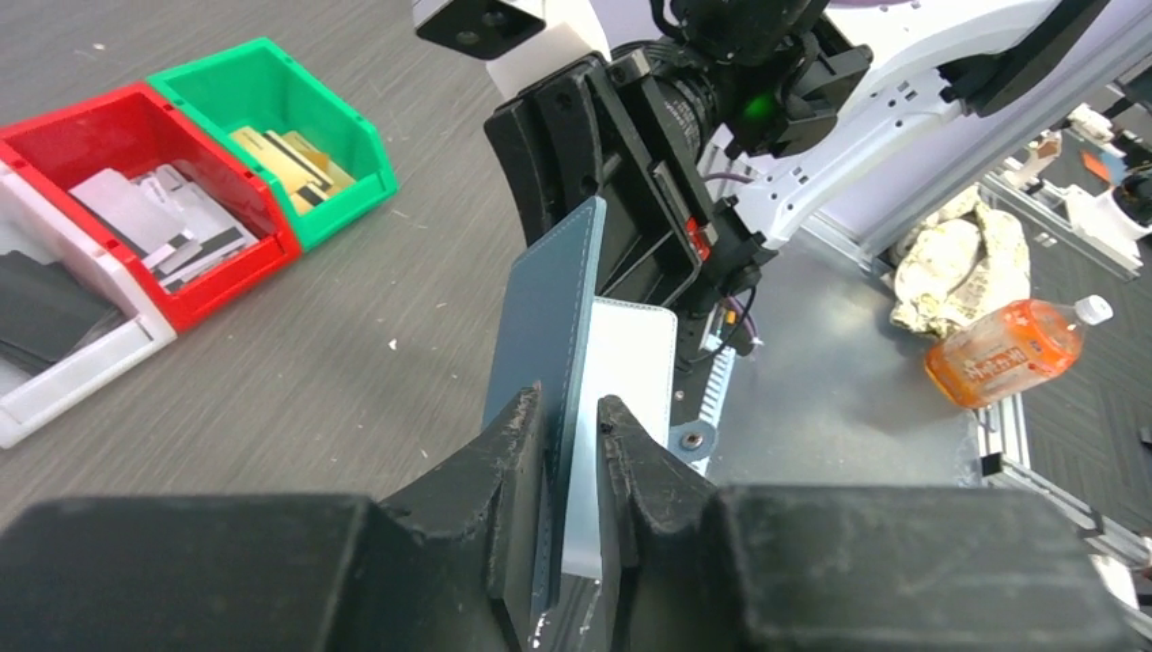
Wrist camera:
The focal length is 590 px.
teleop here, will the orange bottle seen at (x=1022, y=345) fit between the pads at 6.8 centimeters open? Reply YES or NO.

NO

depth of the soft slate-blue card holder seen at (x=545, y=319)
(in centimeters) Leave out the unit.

16.9

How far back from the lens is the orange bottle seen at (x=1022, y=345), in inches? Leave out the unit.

27.6

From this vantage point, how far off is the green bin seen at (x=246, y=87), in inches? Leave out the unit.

21.8

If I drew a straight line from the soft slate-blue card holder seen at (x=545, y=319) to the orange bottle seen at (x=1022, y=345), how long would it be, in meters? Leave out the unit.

0.764

